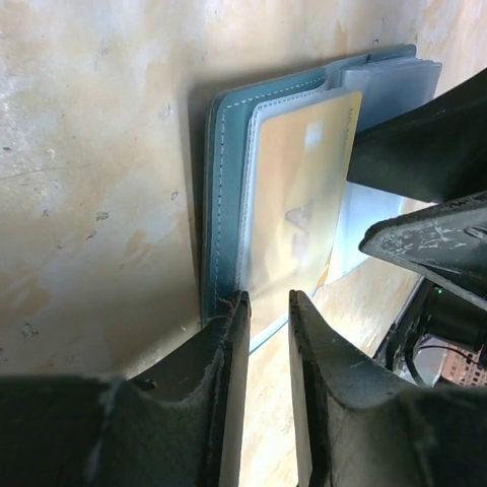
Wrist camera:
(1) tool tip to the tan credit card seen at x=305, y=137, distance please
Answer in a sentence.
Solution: I'd put it at 55 millimetres.
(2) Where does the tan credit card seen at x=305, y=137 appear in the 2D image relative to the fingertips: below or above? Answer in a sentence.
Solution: In the 2D image, the tan credit card seen at x=305, y=137 is above the fingertips.
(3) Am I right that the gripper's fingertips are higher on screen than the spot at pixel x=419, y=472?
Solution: Yes.
